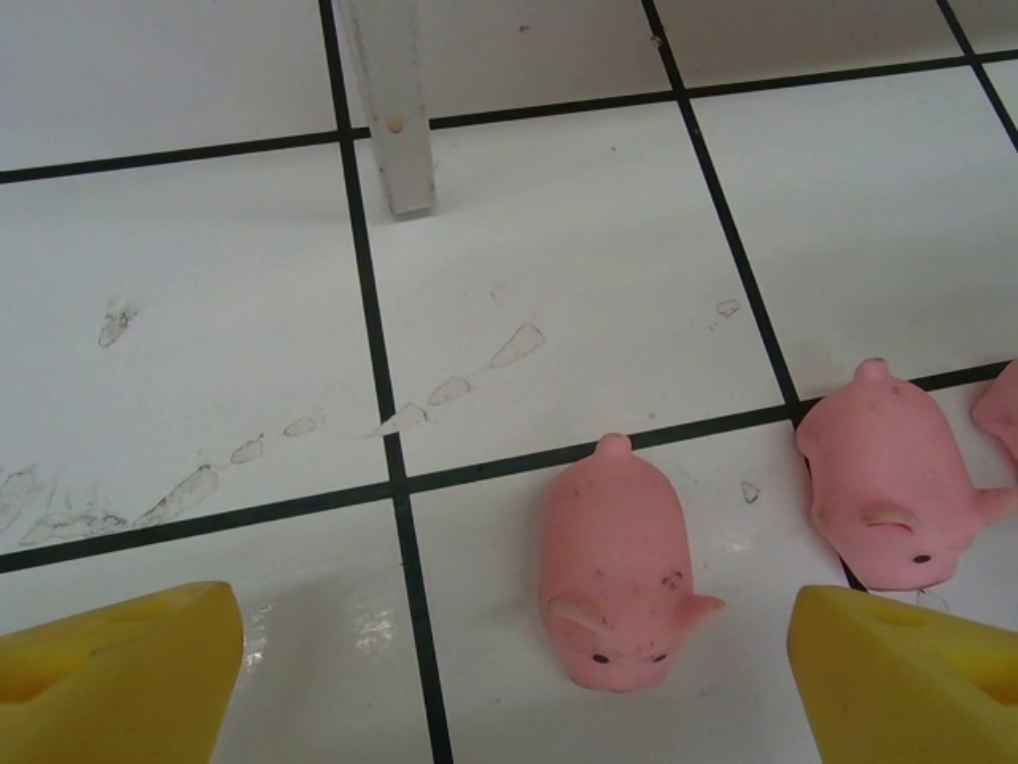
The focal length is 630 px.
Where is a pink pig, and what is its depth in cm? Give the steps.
Pixel: (613, 565)
Edges: (569, 466), (661, 680)
Size in pixels = sqrt((661 - 569)**2 + (680 - 466)**2) = 233 px
Actual size ~ 4.5 cm
Distance = focal length * actual size / size in pixels = 630 * 4.5 / 233 = 12.2 cm
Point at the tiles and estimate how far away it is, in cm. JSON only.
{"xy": [193, 368], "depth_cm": 15.1}
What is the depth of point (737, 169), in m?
0.18
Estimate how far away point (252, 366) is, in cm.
15.3
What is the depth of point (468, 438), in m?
0.15
